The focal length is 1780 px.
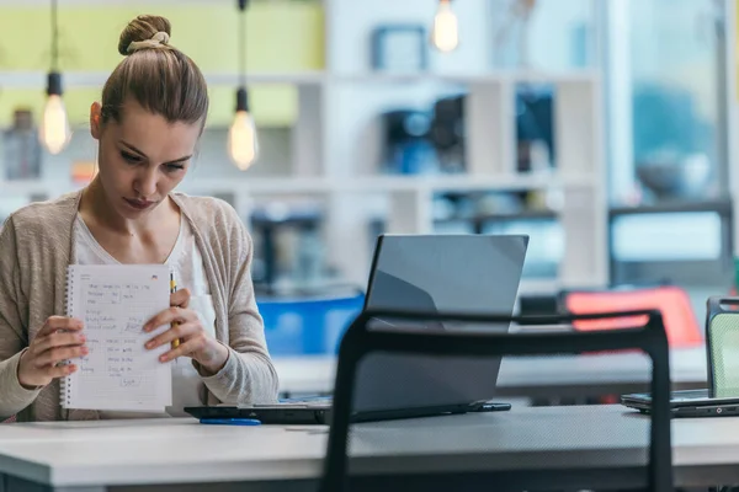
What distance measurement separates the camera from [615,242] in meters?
8.86

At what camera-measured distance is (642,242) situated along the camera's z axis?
8920 mm

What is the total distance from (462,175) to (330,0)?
1.07m

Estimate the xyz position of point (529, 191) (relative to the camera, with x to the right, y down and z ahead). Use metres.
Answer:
(0.85, -0.29, 9.42)

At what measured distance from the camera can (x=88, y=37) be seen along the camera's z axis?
32.0 feet

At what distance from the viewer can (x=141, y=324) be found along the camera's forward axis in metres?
2.71

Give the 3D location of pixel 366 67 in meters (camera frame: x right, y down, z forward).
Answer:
(-0.02, -1.01, 9.99)

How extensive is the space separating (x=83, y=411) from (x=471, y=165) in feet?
18.4

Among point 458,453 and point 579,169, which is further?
point 579,169

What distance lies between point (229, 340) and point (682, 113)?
22.6ft

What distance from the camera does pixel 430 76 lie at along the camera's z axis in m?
8.22

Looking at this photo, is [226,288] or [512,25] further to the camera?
[512,25]

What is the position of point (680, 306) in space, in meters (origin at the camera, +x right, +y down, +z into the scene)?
(1.11, 0.22, 6.35)

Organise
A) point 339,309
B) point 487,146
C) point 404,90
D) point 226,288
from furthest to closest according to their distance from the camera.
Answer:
point 404,90 > point 487,146 > point 339,309 > point 226,288

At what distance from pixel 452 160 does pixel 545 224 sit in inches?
28.2

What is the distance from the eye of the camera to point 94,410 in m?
3.09

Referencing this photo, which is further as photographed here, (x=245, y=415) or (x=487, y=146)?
(x=487, y=146)

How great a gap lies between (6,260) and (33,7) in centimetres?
662

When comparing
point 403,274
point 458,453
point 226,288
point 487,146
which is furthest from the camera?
point 487,146

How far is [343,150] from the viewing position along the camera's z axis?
9715 millimetres

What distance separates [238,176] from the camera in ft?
36.6

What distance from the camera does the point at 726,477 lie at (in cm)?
238

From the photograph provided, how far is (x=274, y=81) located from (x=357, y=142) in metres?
1.63
